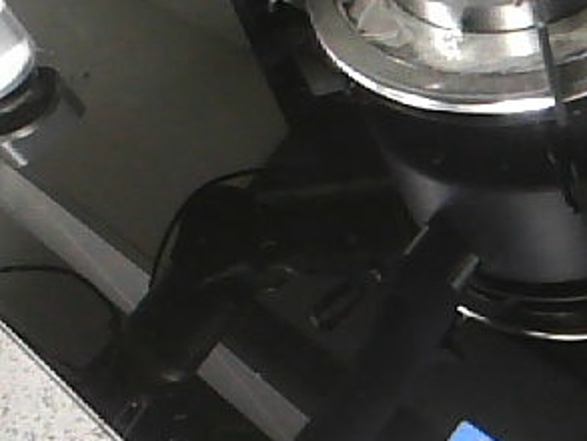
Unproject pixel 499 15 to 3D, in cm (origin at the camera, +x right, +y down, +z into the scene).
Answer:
(7.4, -7.3, 34.4)

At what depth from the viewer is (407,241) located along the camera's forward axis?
329 mm

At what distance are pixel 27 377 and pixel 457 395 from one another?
0.504ft

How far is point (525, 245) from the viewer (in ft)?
1.027

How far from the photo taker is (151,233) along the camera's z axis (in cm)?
37.3

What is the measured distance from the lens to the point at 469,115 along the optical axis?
13.58 inches

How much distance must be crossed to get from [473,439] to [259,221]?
114 millimetres

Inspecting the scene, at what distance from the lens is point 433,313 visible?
31.0 centimetres

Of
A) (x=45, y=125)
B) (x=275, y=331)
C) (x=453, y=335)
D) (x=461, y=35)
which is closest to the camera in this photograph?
(x=453, y=335)

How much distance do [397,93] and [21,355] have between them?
16.4 centimetres

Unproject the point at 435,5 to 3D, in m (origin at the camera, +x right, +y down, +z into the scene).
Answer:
(0.053, -0.079, 0.355)

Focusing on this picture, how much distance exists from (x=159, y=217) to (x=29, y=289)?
55 mm

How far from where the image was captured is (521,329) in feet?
0.975

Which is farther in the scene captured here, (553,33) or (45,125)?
(45,125)

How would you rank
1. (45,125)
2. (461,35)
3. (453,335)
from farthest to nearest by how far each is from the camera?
(45,125) → (461,35) → (453,335)

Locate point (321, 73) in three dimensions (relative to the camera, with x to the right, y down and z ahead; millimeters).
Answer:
(11, -59, 390)

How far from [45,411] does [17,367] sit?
2.4 cm

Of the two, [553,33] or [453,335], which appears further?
[553,33]

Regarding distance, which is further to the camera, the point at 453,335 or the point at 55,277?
the point at 55,277

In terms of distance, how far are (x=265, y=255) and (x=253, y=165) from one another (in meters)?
0.043

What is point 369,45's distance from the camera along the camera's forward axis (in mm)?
374

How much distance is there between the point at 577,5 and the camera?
33.9 centimetres

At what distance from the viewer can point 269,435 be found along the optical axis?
307mm
